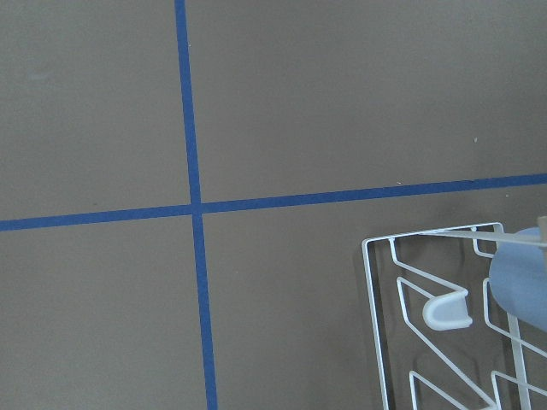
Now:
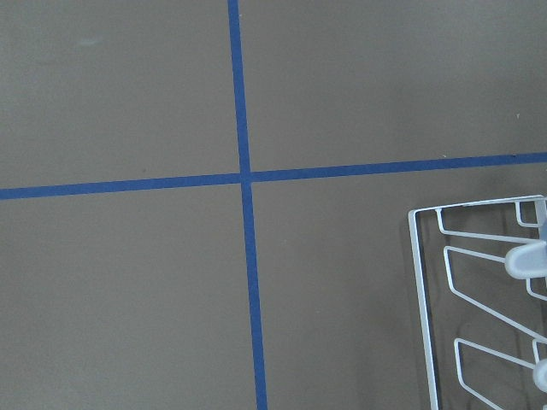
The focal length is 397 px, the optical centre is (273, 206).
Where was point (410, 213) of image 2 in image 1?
[363, 242]
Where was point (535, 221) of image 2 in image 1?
[493, 251]
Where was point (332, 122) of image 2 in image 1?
[283, 151]
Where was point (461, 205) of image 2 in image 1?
[415, 234]
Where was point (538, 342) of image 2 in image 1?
[497, 376]
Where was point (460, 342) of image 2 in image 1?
[414, 376]
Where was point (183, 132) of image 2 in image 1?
[133, 165]
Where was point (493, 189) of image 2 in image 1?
[450, 216]
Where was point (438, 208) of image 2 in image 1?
[391, 238]
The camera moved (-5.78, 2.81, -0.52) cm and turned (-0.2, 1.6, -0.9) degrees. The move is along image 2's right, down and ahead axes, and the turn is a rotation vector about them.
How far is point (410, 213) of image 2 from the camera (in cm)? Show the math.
Same point in image 1: (363, 242)
Lens distortion: small
Corrected for the turn = (363, 242) rotated by (0.2, -1.6, 0.9) degrees = (351, 242)
Disparity in x = 351 - 410 = -59 px
Pixels from centre = 351 - 273 = 78 px
Depth = (focal length · move right - pixels from centre · move ahead) / disparity = (397 · (-5.78) - 78 · (-0.52)) / (-59) = (-2294.66 - (-40.56)) / (-59) = -2254.1 / (-59) = 38.2 cm
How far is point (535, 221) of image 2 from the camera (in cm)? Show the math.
Same point in image 1: (493, 251)
Lens distortion: small
Corrected for the turn = (493, 251) rotated by (0.2, -1.6, 0.9) degrees = (478, 252)
Disparity in x = 478 - 535 = -57 px
Pixels from centre = 478 - 273 = 205 px
Depth = (focal length · move right - pixels from centre · move ahead) / disparity = (397 · (-5.78) - 205 · (-0.52)) / (-57) = (-2294.66 - (-106.6)) / (-57) = -2188.06 / (-57) = 38.4 cm
